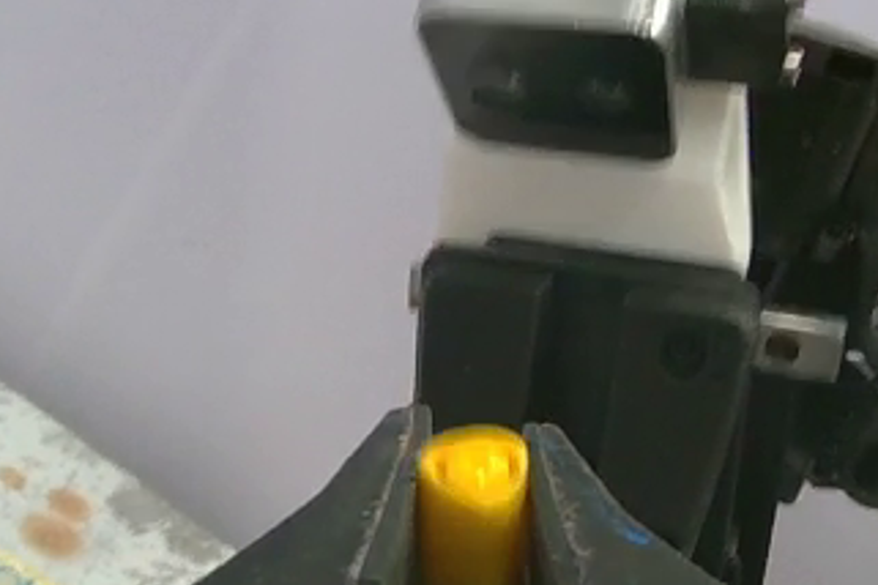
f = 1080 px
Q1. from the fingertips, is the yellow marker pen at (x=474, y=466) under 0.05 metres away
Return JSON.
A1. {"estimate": true}

